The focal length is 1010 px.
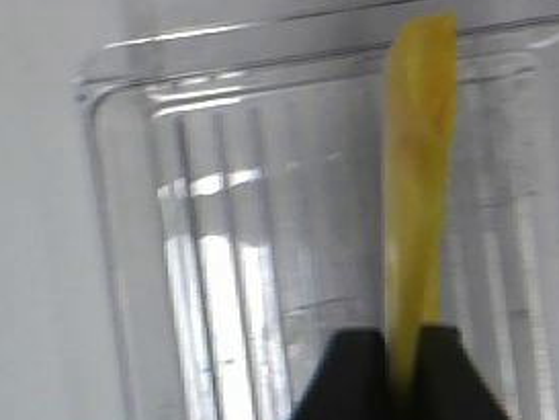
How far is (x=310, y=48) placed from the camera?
291 mm

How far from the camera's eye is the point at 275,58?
29.2cm

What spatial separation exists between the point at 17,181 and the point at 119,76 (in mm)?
42

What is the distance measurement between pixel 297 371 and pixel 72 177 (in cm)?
8.7

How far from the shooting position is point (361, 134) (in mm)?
295

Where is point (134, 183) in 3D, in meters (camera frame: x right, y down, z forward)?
(-0.042, -0.008, 0.300)

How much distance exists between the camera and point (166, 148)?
0.977 feet

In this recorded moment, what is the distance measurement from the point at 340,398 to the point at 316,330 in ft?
0.673

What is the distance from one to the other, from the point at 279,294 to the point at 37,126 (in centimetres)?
8.5

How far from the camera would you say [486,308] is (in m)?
0.300

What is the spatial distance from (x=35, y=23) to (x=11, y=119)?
2.8cm

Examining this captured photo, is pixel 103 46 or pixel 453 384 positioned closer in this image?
pixel 453 384

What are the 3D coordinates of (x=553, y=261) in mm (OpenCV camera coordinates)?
(82, 16, 297)

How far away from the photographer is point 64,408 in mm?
310

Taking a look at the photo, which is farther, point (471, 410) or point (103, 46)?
point (103, 46)

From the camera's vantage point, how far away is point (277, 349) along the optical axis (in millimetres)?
305

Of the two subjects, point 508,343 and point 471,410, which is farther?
point 508,343

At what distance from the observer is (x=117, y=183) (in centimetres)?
30.0

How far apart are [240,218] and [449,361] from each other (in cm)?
19.7

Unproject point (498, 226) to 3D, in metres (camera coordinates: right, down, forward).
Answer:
(0.065, 0.005, 0.296)

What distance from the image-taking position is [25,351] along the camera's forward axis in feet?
1.010
